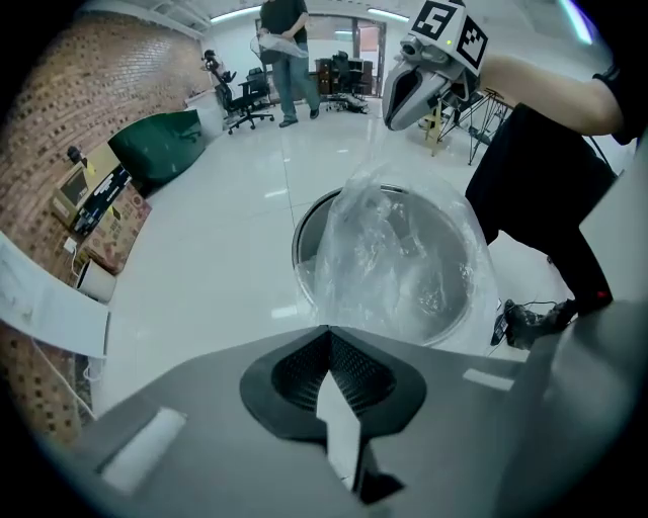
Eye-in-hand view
- Which is farther away in this picture, pixel (220, 346) or pixel (288, 133)?
= pixel (288, 133)
- depth from camera for pixel (330, 142)
Report lengths in centimeters.
= 107.0
- Pixel (279, 238) is how far from the camera in centimeters?
= 56.6
- Tell me the distance between the camera and pixel (293, 187). Report lengths in centimeters.
= 73.7
- What distance separates pixel (294, 125) from the camera in centimeters?
= 143.7
- What is the distance between the camera and pixel (220, 140) in centimeters?
= 148.6
- What distance is there between pixel (294, 125) and pixel (293, 187) in centimeters?
= 135.4
